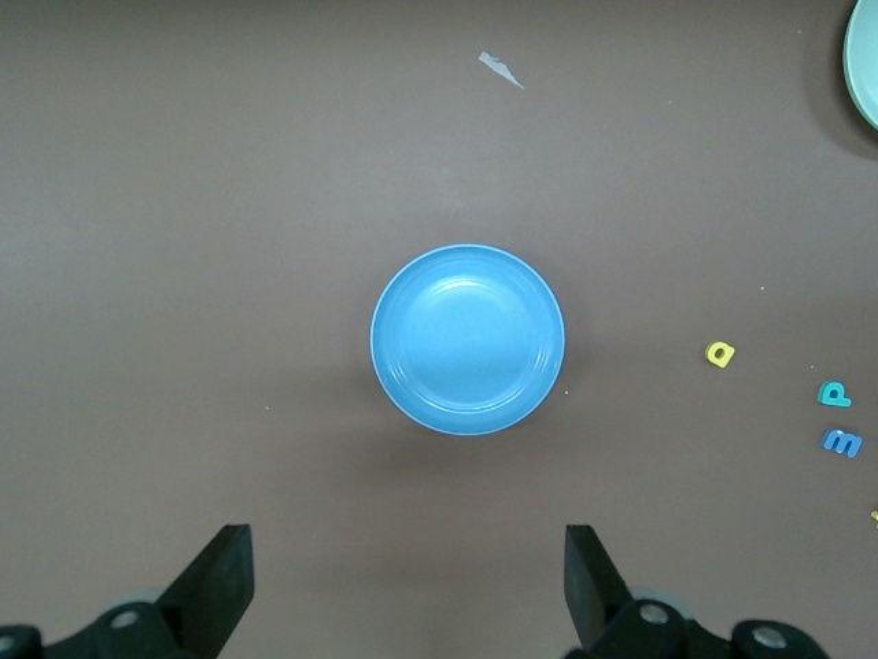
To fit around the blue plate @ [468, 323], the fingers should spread 19.8 cm.
